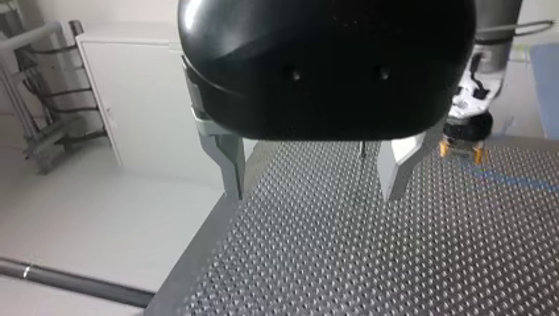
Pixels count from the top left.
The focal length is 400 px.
<question>How far away from the viewer does pixel 545,261 sit? Roughly is fine. Reply in plain English.</question>
<answer>Around 63 centimeters.</answer>
<question>Let me know the depth of pixel 30,92. Roughly is fine. Reply in plain English.</question>
<answer>Somewhere near 222 centimeters.</answer>
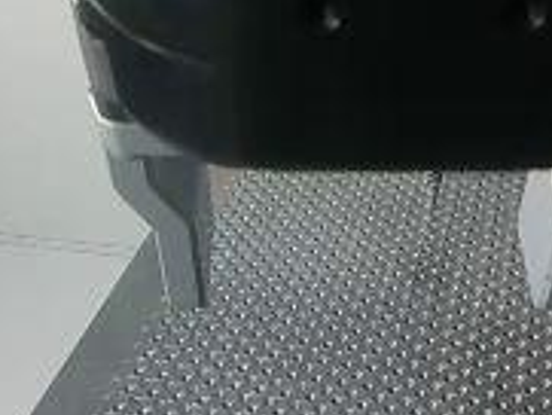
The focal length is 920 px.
<question>How far away from the viewer does pixel 53,297 sit? Roughly is fine. Reply in plain English.</question>
<answer>Around 192 centimeters.</answer>
<question>Let me know the depth of pixel 257,254. Roughly is fine. Reply in plain English.</question>
<answer>Somewhere near 85 centimeters.</answer>
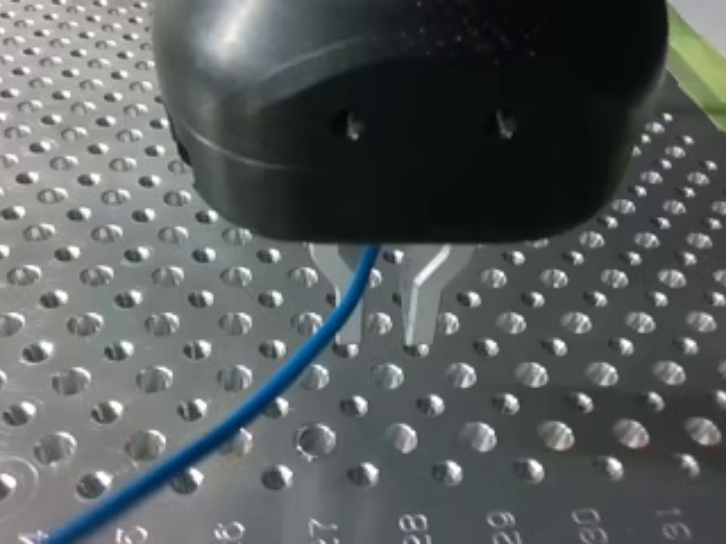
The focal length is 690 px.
<question>How far away from the viewer does pixel 591,495 sit? Roughly is fine. Reply in plain English.</question>
<answer>Around 16 centimeters.</answer>
<question>Let me know the depth of pixel 91,270. Roughly is fine. Reply in plain English.</question>
<answer>Somewhere near 20 centimeters.</answer>
